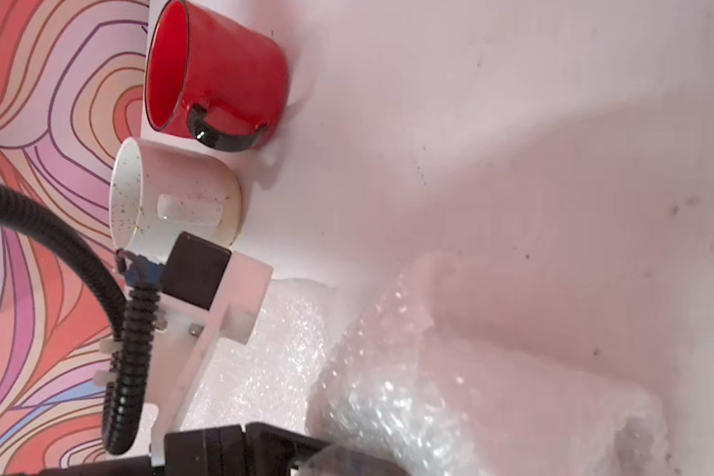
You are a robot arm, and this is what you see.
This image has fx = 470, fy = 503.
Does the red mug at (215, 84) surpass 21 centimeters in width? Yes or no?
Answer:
No.
